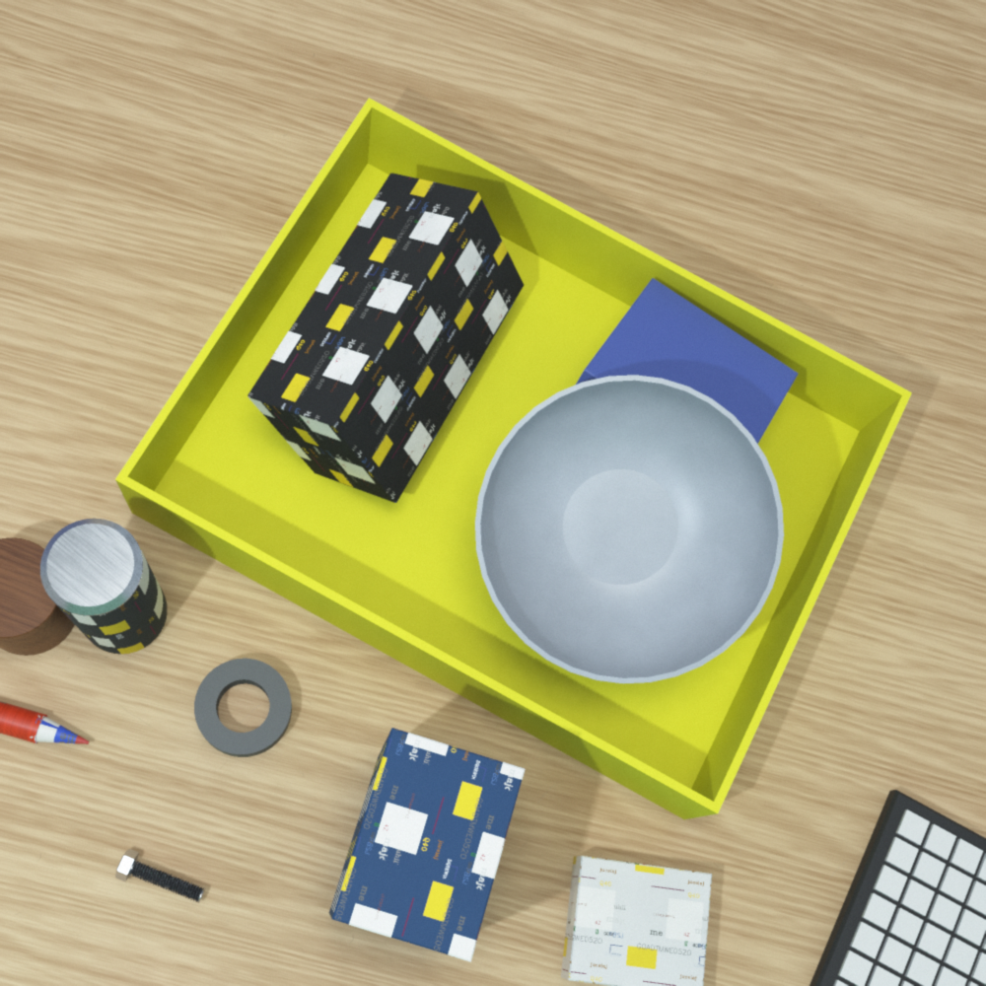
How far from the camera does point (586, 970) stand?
0.794 meters

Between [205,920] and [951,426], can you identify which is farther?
[951,426]

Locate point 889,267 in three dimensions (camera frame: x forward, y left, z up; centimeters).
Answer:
(98.2, -28.8, 16.3)

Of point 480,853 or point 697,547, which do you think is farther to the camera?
point 697,547

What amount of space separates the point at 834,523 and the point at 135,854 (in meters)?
0.474

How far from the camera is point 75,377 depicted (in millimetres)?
883

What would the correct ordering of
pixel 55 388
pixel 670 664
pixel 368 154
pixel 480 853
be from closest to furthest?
1. pixel 480 853
2. pixel 670 664
3. pixel 55 388
4. pixel 368 154

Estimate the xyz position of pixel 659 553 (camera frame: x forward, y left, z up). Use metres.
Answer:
(0.830, -0.102, -0.037)

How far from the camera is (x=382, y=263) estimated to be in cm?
82.1

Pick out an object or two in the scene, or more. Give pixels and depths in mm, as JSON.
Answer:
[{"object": "bolt", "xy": [156, 877], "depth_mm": 794}, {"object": "box", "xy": [427, 844], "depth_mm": 672}]

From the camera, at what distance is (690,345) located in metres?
0.860

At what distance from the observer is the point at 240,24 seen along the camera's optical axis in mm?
970

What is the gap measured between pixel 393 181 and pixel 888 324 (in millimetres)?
372

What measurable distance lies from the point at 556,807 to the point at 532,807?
15 mm

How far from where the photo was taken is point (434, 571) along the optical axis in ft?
2.868

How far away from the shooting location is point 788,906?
33.31 inches

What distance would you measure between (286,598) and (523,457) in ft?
0.588

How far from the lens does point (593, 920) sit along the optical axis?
802mm
